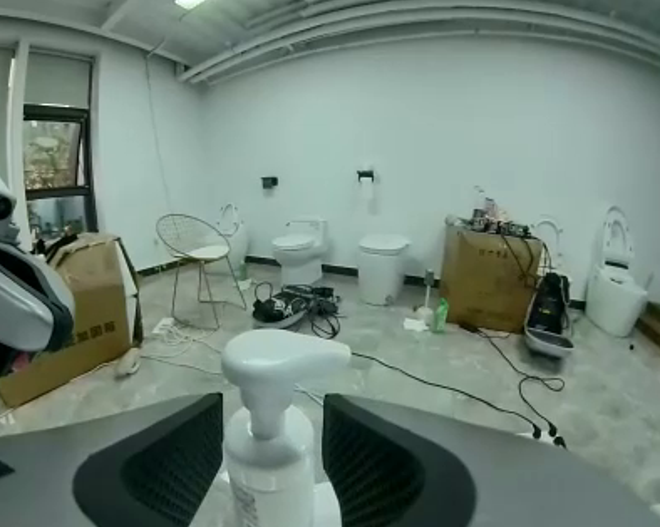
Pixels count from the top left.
How much distance separates the camera from the point at (x=424, y=163), in feet? Round it.
Answer:
7
Give me the range from the camera to the point at (x=464, y=199). Give it in feet. Round it.
Answer:
7
The point at (x=158, y=312) or the point at (x=371, y=226), farther from camera?
Answer:
point at (x=371, y=226)
depth of the point at (x=479, y=193)
Give it in feet. Round it.
Answer:
6
Let me know the depth of the point at (x=386, y=388). Give it in feet. Round it.
Answer:
4
How far away does the point at (x=257, y=295) sit from the point where this was shot, in feet? Round it.
Answer:
7
